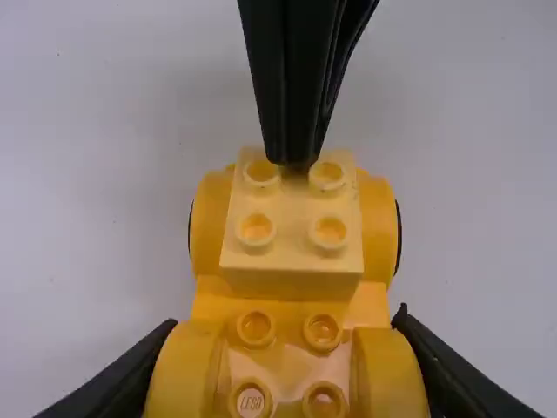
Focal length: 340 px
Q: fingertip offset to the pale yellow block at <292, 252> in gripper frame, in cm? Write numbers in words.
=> Zero centimetres right, three centimetres up, one centimetre back.
